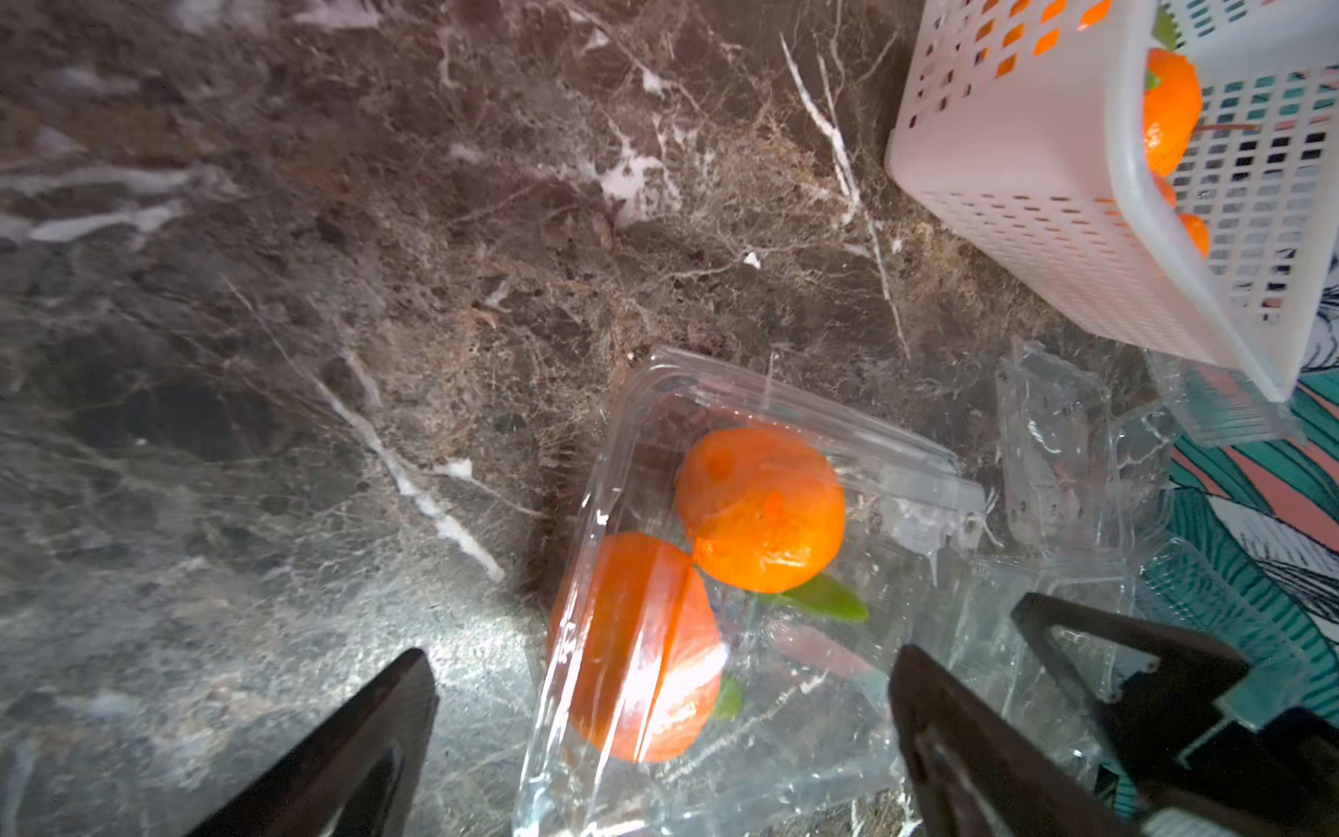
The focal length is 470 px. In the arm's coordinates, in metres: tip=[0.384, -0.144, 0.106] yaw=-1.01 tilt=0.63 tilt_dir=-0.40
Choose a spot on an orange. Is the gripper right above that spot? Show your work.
Orange: pixel (760, 501)
Going straight down, the gripper lands at: (531, 525)
Error right in the picture ≈ 0.058 m
Error up in the picture ≈ 0.015 m
Picture right, in the arm's axes = (cos(yaw), sin(yaw)) = (cos(-1.01), sin(-1.01)) = (0.532, -0.847)
Picture up, in the arm's axes = (-sin(yaw), cos(yaw)) = (0.847, 0.532)
Move = error right * picture right + error up * picture up = 0.058 * (0.532, -0.847) + 0.015 * (0.847, 0.532) = (0.044, -0.041) m
Target = tip + move = (0.384, -0.144) + (0.044, -0.041) = (0.428, -0.185) m
Length of the move = sqrt(0.044^2 + (-0.041)^2) = 0.060 m
Lined up (within 0.02 m)? 0.060 >= 0.02, so no
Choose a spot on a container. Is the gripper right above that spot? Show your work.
Container: pixel (797, 745)
Going straight down, the gripper lands at: (531, 525)
Error right in the picture ≈ 0.148 m
Error up in the picture ≈ -0.152 m
Picture right, in the arm's axes = (cos(yaw), sin(yaw)) = (cos(-1.01), sin(-1.01)) = (0.532, -0.847)
Picture up, in the arm's axes = (-sin(yaw), cos(yaw)) = (0.847, 0.532)
Move = error right * picture right + error up * picture up = 0.148 * (0.532, -0.847) + (-0.152) * (0.847, 0.532) = (-0.050, -0.206) m
Target = tip + move = (0.384, -0.144) + (-0.050, -0.206) = (0.334, -0.350) m
Length of the move = sqrt((-0.050)^2 + (-0.206)^2) = 0.212 m
Lined up (within 0.02 m)? 0.212 >= 0.02, so no
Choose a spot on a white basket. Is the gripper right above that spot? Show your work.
White basket: pixel (1015, 146)
Going straight down, the gripper lands at: (531, 525)
Error right in the picture ≈ 0.161 m
Error up in the picture ≈ 0.128 m
Picture right, in the arm's axes = (cos(yaw), sin(yaw)) = (cos(-1.01), sin(-1.01)) = (0.532, -0.847)
Picture up, in the arm's axes = (-sin(yaw), cos(yaw)) = (0.847, 0.532)
Move = error right * picture right + error up * picture up = 0.161 * (0.532, -0.847) + 0.128 * (0.847, 0.532) = (0.194, -0.068) m
Target = tip + move = (0.384, -0.144) + (0.194, -0.068) = (0.578, -0.212) m
Length of the move = sqrt(0.194^2 + (-0.068)^2) = 0.206 m
Lined up (within 0.02 m)? 0.206 >= 0.02, so no
